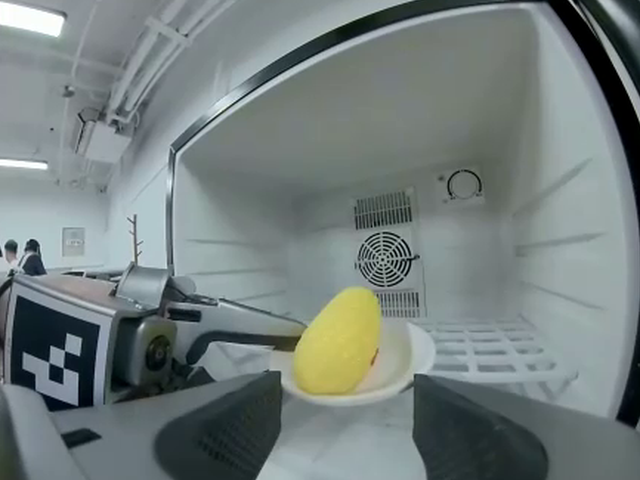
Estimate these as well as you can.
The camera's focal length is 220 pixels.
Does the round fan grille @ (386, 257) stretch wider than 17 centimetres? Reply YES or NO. NO.
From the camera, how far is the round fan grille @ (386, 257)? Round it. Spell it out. Thirty-two centimetres.
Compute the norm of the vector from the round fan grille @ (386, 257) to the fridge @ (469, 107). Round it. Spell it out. Twenty-one centimetres.
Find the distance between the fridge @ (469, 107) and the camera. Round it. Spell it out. Seventeen centimetres.
